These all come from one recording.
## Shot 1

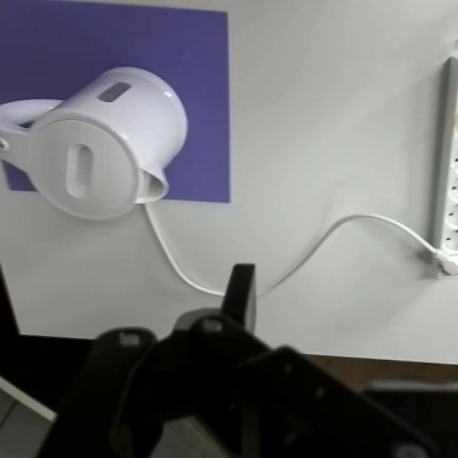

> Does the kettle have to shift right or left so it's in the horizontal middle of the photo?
right
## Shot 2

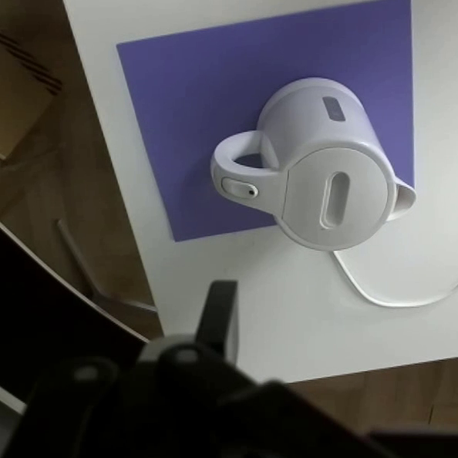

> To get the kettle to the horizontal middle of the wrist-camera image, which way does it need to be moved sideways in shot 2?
left
